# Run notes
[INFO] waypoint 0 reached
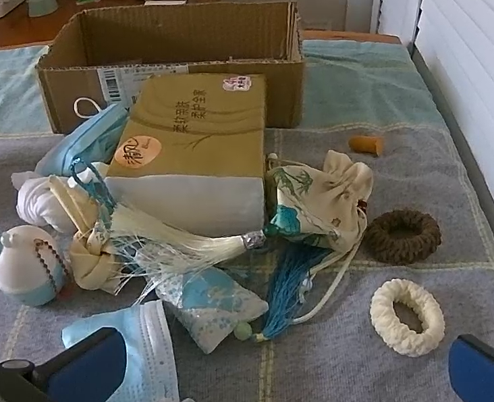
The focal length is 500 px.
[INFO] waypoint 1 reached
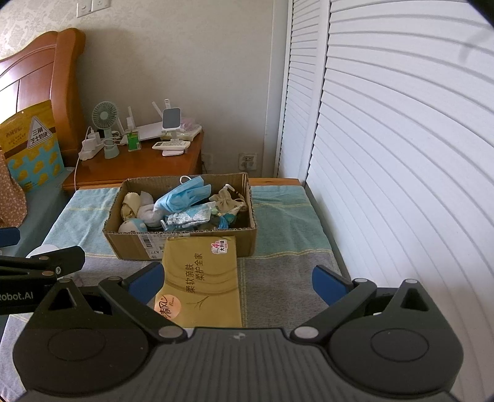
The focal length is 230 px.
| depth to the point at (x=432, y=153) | 6.3 inches |
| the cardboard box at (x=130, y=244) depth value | 12.2 inches |
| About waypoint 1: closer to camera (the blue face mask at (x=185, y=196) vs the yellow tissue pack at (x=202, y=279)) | the yellow tissue pack |
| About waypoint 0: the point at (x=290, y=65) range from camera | 15.2 inches |
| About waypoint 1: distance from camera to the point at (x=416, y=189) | 7.4 inches |
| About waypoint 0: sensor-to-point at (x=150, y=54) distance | 20.2 inches |
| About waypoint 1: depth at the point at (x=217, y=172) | 43.6 inches |
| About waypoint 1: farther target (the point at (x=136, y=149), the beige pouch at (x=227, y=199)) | the point at (x=136, y=149) |
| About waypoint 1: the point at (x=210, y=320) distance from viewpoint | 8.4 inches |
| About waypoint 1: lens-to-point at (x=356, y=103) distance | 11.4 inches |
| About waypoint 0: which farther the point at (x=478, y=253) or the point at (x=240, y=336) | the point at (x=478, y=253) |
